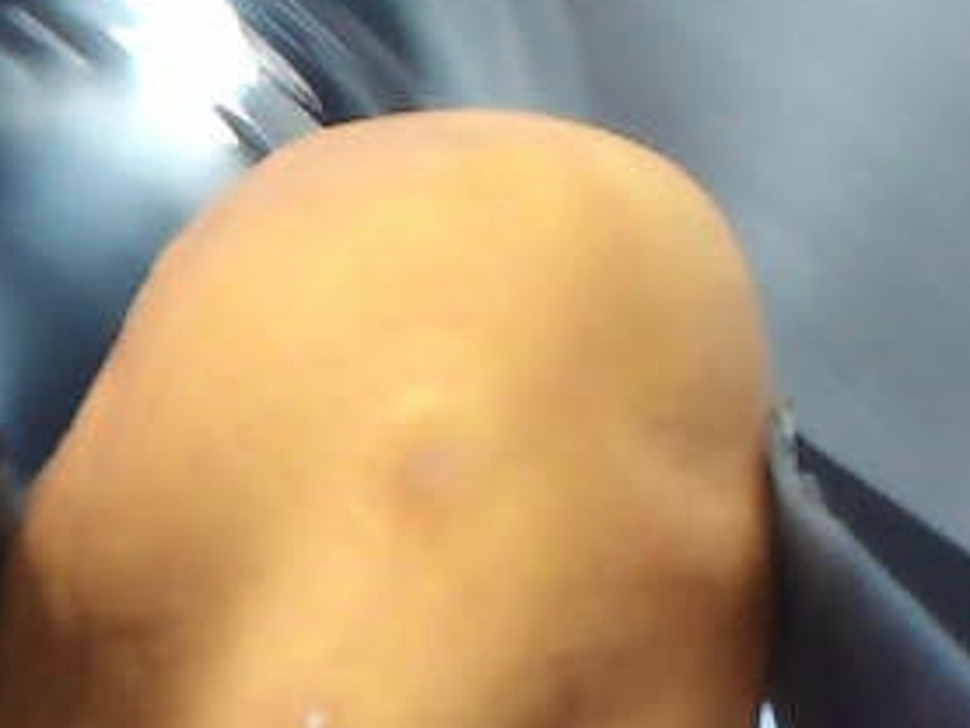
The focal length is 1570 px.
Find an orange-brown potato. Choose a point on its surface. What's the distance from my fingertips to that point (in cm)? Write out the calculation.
Where the fingertips would meet: at (376, 470), depth ≈ 13.4 cm
Orange-brown potato: at (386, 575), depth ≈ 9.5 cm
Forward = object depth - fingertip depth = 9.5 - 13.4 = -3.9 cm
Right of the fingertips ≈ 0.1 cm
Down from the fingertips ≈ -0.1 cm
Distance = √(forward² + right² + down²) = √((-3.9)² + 0.1² + (-0.1)²) = 3.9 cm
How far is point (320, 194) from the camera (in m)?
0.115
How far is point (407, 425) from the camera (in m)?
0.100
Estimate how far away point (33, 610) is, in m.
0.111
